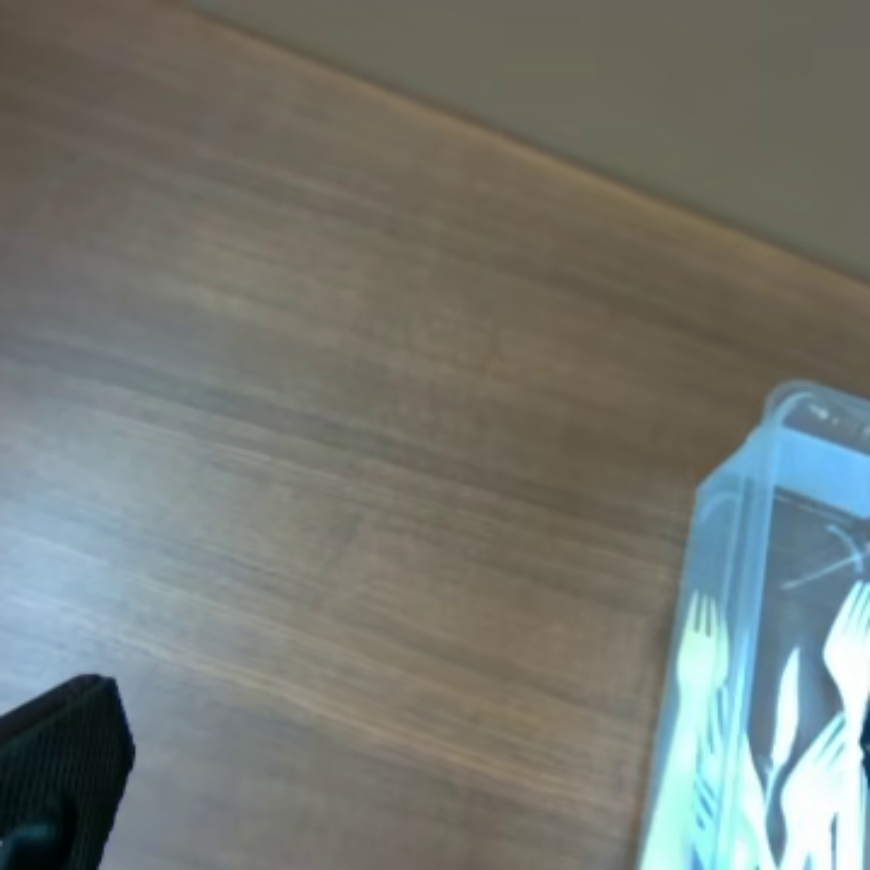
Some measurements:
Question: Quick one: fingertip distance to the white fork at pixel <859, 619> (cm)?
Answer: 39.8 cm

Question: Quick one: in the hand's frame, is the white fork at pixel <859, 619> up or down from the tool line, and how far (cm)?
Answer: down by 21.0 cm

